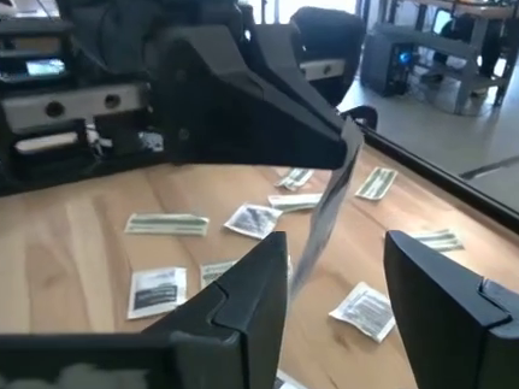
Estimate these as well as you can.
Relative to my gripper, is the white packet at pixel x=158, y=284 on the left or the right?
Left
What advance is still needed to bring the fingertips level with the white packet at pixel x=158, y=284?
~21.1 cm
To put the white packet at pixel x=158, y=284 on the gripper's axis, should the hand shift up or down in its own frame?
Down
